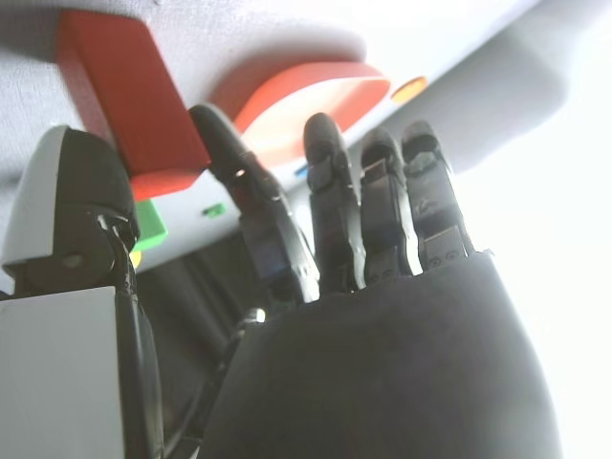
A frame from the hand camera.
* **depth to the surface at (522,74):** 34.5 centimeters
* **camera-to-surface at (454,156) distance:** 43.9 centimeters
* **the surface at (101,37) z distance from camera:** 10.5 centimeters
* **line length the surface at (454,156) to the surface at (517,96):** 10.2 centimeters
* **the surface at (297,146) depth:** 32.6 centimeters
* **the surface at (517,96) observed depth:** 35.9 centimeters
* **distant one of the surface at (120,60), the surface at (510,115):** the surface at (510,115)
